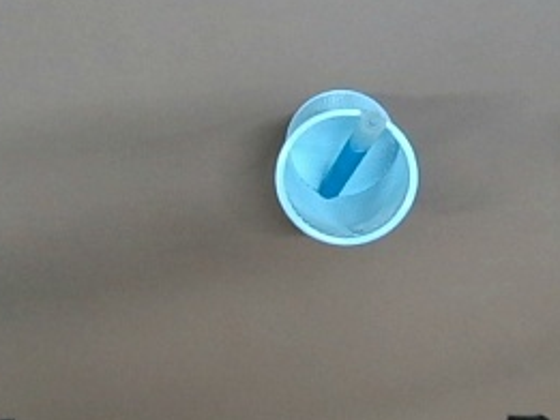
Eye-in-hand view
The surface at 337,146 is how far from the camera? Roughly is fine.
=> 60 cm
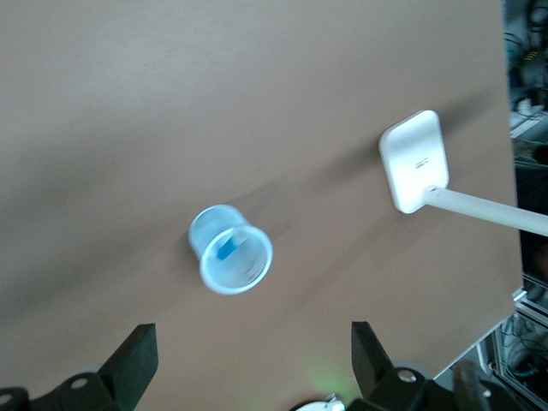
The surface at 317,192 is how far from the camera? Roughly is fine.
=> 54 cm
